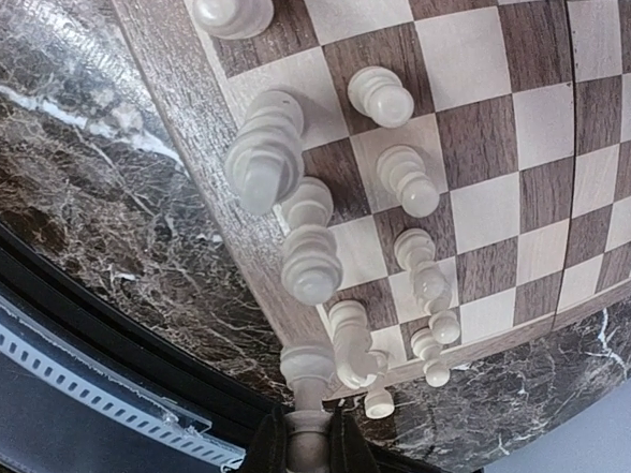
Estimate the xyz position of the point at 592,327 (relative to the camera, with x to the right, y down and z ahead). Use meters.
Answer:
(0.219, 0.070, 0.227)

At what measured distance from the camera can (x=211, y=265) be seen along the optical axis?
0.559ft

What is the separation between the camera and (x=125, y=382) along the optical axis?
21.4cm

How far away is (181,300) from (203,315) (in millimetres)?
15

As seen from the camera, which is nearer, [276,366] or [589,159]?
[589,159]

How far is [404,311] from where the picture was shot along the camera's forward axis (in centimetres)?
16.0

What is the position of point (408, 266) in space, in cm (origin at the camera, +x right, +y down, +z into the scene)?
(3.4, 1.1, 13.0)

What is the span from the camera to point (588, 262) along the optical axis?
15.3cm

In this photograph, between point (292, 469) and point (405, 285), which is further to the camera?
point (405, 285)

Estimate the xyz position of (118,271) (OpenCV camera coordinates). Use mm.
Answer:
(-101, 18, 169)

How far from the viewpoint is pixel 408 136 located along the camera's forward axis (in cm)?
11.6

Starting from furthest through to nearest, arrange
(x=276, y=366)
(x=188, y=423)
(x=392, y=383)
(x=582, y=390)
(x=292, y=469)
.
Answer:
(x=582, y=390) > (x=188, y=423) > (x=276, y=366) > (x=392, y=383) > (x=292, y=469)

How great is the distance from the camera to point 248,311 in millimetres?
188

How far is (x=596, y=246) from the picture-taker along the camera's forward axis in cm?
14.8

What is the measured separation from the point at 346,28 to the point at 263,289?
0.335ft

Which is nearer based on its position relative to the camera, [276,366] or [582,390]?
[276,366]

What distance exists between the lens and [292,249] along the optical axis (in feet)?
0.309

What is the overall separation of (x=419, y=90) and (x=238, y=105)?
57 mm

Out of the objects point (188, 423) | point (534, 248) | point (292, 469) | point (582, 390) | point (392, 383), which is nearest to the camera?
point (292, 469)

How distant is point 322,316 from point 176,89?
0.109 metres

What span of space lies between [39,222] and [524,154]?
22.1 centimetres

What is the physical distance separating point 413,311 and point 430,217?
4.9 centimetres

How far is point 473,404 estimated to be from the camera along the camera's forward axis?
26.5 cm
